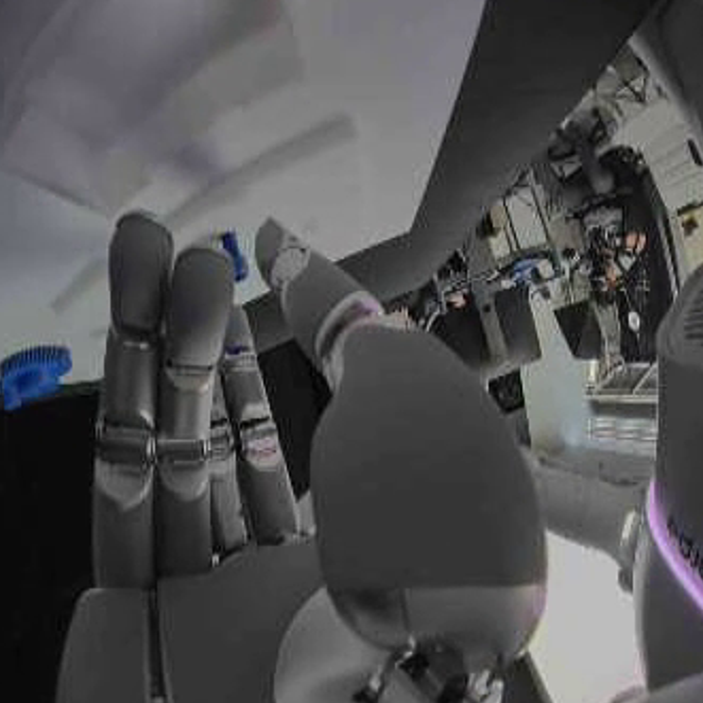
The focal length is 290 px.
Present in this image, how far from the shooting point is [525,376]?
3.067 metres

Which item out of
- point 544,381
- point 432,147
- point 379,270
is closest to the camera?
point 432,147

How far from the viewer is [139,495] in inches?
2.27

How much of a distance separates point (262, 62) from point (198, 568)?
0.403ft

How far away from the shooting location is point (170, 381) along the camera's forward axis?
0.068 metres

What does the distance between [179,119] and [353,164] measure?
0.283 ft

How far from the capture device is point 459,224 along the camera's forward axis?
302 millimetres

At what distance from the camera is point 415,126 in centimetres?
12.0

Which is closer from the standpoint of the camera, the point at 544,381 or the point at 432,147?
the point at 432,147

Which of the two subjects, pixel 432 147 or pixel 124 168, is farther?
pixel 432 147

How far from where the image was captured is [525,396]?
3.094 meters

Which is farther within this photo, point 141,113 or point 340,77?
point 340,77

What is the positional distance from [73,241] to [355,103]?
12.1cm

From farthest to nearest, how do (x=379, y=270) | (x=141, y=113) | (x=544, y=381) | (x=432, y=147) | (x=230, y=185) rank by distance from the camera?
(x=544, y=381)
(x=379, y=270)
(x=432, y=147)
(x=230, y=185)
(x=141, y=113)

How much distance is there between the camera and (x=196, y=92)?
6.0 centimetres

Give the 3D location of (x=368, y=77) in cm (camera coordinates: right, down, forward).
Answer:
(0.9, -7.8, 8.5)

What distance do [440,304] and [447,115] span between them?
1037 mm

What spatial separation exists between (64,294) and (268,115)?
0.127m

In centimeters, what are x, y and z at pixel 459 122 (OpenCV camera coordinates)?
(6.1, -9.8, 13.2)

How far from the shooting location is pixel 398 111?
4.22 inches

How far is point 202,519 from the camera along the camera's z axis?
0.235 feet

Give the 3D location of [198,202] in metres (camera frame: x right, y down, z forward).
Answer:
(-0.063, -0.052, 0.103)

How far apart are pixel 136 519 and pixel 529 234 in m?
3.264
